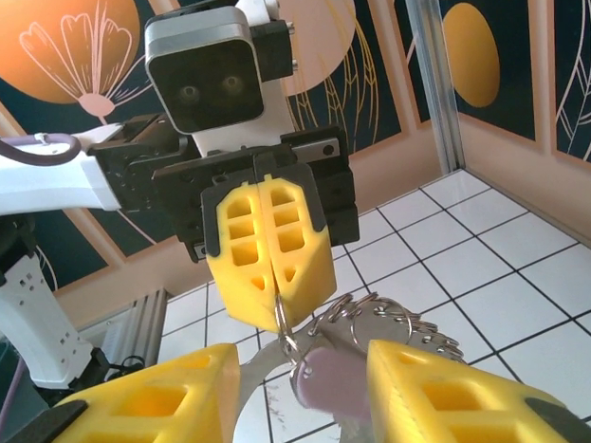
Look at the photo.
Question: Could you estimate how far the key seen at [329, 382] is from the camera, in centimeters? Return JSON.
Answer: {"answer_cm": 14.1}

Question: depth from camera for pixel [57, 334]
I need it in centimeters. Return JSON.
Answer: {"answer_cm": 47.8}

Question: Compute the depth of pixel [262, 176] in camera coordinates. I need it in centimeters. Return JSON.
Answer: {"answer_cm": 17.3}

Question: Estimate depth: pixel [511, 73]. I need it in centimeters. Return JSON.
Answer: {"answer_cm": 55.9}

